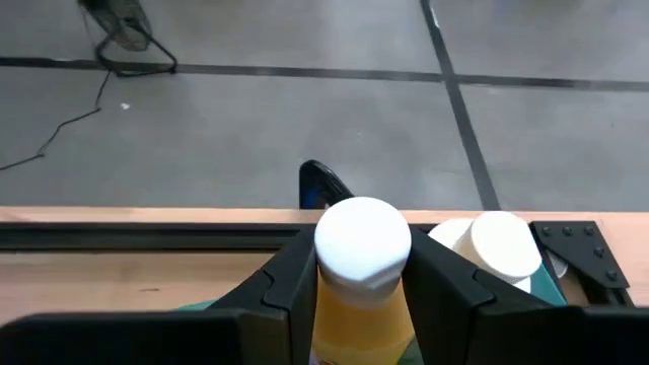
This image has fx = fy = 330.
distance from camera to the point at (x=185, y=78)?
It's roughly 163.8 cm from the lens.
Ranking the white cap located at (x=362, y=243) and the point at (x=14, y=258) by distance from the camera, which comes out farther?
The point at (x=14, y=258) lies farther out.
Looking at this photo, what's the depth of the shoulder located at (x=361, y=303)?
Somewhere near 9.7 cm.
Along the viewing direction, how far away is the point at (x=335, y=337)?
10.5 cm from the camera.
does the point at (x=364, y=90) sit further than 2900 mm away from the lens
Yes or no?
No
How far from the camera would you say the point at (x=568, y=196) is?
Looks like 139.3 cm.
